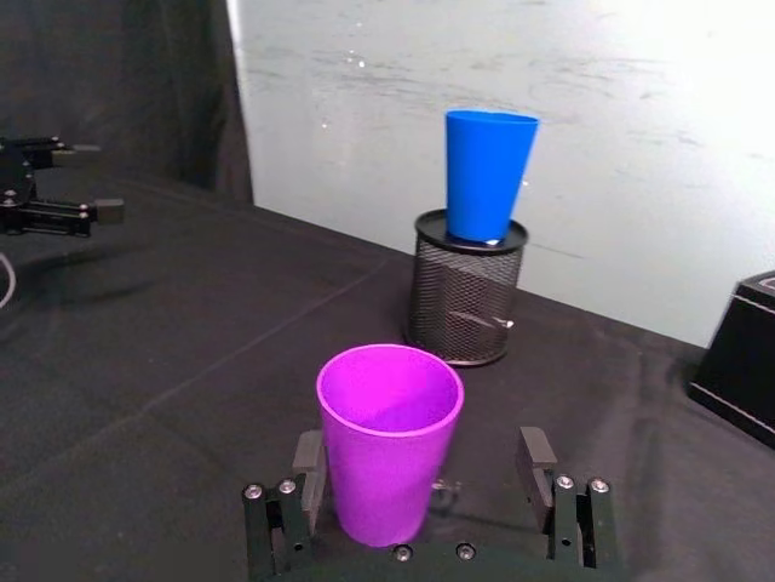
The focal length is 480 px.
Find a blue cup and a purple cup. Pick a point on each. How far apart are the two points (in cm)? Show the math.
Blue cup: pixel (488, 144), depth ≈ 30.3 cm
Purple cup: pixel (391, 399), depth ≈ 24.7 cm
Difference across the image ≈ 16.2 cm
Depth difference = 30.3 - 24.7 = 5.6 cm
Straight-line distance = √(difference across the image² + depth difference²) = √(16.2² + 5.6²) = 17.1 cm
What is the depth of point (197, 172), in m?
0.976
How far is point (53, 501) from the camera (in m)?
0.237
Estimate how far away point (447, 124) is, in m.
0.317
